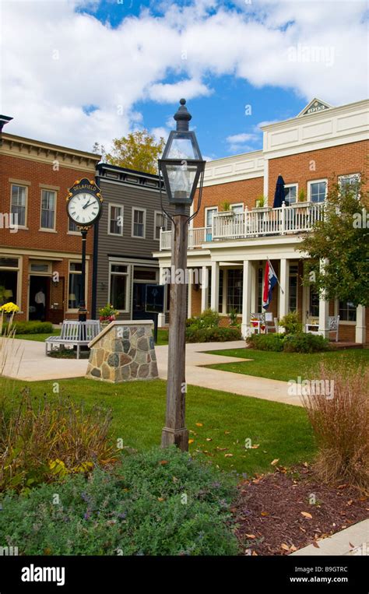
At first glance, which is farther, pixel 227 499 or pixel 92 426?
pixel 92 426

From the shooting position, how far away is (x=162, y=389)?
896 cm

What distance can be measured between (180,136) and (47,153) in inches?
822

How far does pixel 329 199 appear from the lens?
12562 millimetres

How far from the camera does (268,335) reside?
1589 cm

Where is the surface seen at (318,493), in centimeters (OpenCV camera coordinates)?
(117, 173, 459)

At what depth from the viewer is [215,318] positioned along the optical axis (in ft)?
61.6

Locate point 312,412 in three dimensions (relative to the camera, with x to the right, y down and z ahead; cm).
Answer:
(124, 111, 507)

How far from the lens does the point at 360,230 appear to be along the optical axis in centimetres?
1163

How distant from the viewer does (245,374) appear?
36.1 ft

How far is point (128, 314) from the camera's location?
27906 millimetres

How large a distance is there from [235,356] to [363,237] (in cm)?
457

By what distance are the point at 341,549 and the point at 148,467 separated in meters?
1.47

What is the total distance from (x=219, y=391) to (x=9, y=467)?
17.4 feet

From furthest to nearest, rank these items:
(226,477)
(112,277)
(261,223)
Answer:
(112,277)
(261,223)
(226,477)

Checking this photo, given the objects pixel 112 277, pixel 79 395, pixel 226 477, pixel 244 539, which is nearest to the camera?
pixel 244 539

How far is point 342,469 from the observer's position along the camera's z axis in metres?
4.84

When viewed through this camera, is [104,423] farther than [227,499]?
Yes

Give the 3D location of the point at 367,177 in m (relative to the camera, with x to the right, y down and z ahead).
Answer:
(6.35, -4.15, 18.16)

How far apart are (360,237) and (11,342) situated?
868 cm

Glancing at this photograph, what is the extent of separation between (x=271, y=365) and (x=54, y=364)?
4.99 meters

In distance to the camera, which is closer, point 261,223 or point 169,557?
point 169,557

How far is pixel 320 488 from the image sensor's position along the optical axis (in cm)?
473
